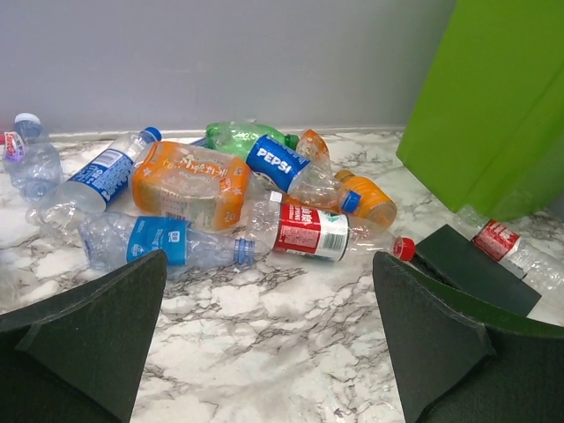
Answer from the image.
closest to cam between the surface at column 464, row 171 and the surface at column 362, row 216?
surface at column 362, row 216
Quick check: how far is the surface at column 255, row 91 from the surface at column 170, row 252? Measure in mm.
384
What distance separates the surface at column 310, row 40 from the camera? Measure in mm.
612
